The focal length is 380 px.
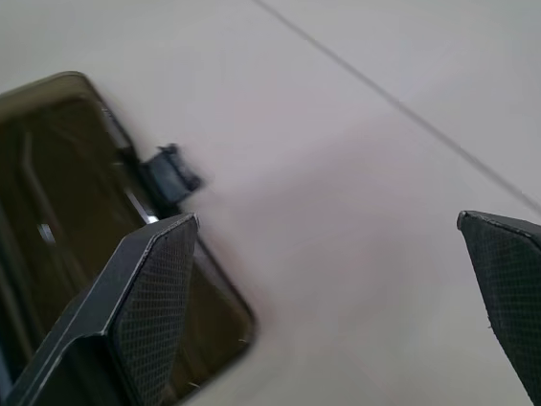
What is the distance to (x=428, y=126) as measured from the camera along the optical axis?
246 mm

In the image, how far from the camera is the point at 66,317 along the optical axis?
0.061 m

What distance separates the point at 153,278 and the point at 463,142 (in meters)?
0.229

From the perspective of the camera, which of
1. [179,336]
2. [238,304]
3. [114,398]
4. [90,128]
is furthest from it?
[90,128]

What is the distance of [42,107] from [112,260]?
204 millimetres

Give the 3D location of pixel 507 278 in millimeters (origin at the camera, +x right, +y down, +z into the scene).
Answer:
(51, 16, 79)

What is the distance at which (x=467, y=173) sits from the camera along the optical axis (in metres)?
0.222

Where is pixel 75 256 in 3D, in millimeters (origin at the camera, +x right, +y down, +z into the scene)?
(-94, 26, 181)

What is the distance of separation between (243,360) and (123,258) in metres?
0.092

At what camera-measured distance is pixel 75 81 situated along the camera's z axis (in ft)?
0.794

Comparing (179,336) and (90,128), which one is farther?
(90,128)

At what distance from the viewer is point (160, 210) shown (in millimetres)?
190

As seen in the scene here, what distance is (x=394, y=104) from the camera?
0.846 ft

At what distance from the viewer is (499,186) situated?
8.59 inches

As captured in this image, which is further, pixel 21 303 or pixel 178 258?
pixel 21 303

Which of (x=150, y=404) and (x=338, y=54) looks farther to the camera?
(x=338, y=54)

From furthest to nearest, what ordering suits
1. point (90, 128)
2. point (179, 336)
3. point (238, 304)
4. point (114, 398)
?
1. point (90, 128)
2. point (238, 304)
3. point (179, 336)
4. point (114, 398)

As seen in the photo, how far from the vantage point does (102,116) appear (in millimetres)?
227

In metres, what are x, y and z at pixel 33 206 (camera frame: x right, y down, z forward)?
(-0.124, 0.002, 0.196)

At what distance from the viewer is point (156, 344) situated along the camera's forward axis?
0.072 m

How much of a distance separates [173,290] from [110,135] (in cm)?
16.3

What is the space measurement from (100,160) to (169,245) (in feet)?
0.493
